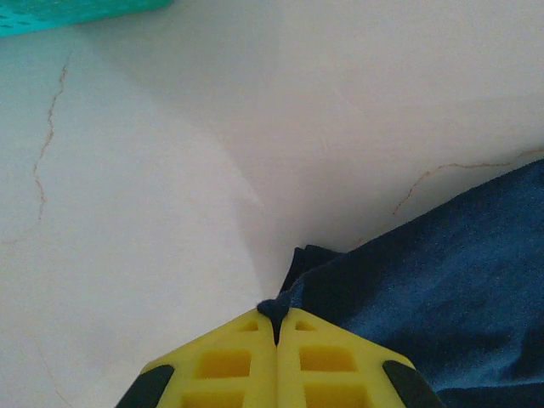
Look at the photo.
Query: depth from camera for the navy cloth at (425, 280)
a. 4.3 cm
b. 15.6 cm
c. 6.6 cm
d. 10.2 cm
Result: b
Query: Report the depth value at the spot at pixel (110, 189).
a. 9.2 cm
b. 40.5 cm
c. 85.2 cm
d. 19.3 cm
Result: d
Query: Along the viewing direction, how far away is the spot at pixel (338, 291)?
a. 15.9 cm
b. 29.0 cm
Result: a
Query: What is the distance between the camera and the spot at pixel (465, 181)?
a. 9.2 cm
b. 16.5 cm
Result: b
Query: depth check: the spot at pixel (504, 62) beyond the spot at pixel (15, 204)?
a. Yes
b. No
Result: b
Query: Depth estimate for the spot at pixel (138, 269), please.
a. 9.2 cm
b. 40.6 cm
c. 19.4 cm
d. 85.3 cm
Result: c
